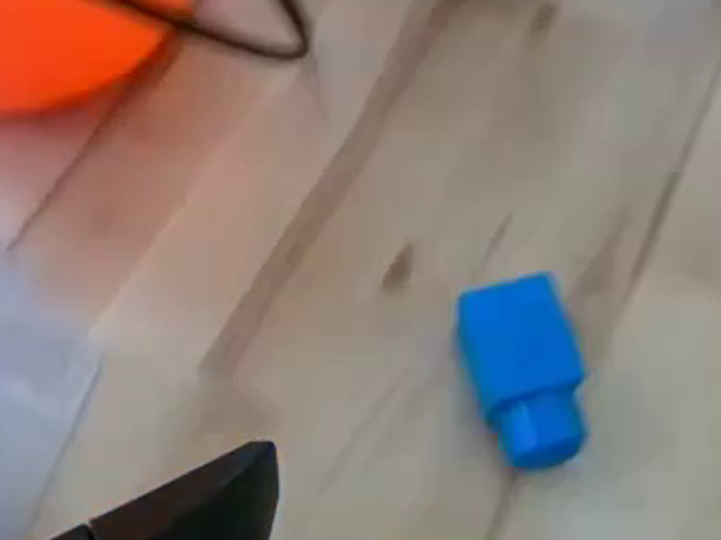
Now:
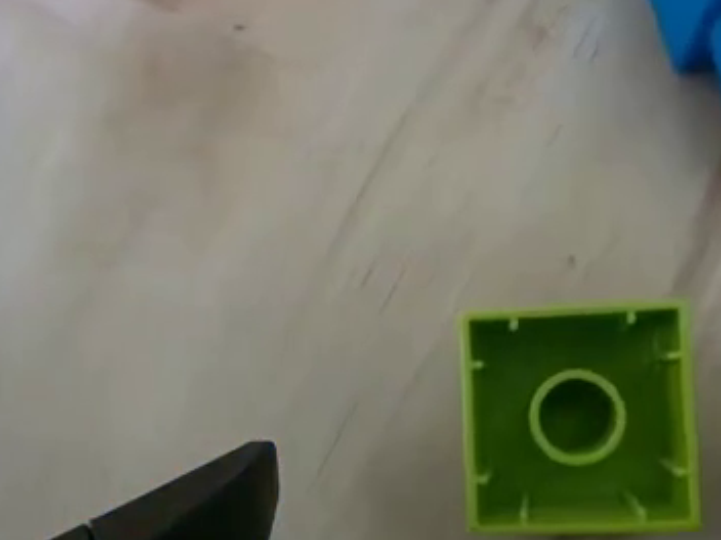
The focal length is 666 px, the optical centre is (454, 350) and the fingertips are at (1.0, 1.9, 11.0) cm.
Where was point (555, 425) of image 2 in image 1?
out of view
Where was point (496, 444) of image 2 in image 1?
out of view
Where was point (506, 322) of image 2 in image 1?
out of view
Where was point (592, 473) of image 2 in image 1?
out of view
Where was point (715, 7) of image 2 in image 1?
[500, 405]
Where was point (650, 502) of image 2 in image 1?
out of view
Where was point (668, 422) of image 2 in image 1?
out of view
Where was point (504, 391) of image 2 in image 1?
out of view
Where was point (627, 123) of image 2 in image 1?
[461, 454]
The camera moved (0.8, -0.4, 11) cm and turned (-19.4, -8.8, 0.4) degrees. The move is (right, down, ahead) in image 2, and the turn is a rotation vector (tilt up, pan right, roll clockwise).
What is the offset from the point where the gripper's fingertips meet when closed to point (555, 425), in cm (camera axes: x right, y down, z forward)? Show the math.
Match in image 1: out of view, so can't triangulate
Depth by eye ≈ 9.7 cm
Right of the camera = (x - centre x) · depth / focal length = (555 - 454) · 9.7 / 666 = 1.5 cm
Down from the camera = (y - centre y) · depth / focal length = (425 - 350) · 9.7 / 666 = 1.1 cm
From the fingertips = (right, down, depth) - fingertips = (1.5, 1.1, 9.7) - (1.0, 1.9, 11.0) = (0.5, -0.8, -1.3) cm
Between the fingers? maybe
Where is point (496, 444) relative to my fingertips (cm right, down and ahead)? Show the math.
Match in image 1: out of view, so can't triangulate
Depth by eye ≈ 9.6 cm
Right of the camera = (x - centre x) · depth / focal length = (496 - 454) · 9.6 / 666 = 0.6 cm
Down from the camera = (y - centre y) · depth / focal length = (444 - 350) · 9.6 / 666 = 1.4 cm
From the fingertips = (right, down, depth) - fingertips = (0.6, 1.4, 9.6) - (1.0, 1.9, 11.0) = (-0.4, -0.5, -1.4) cm
Between the fingers? yes
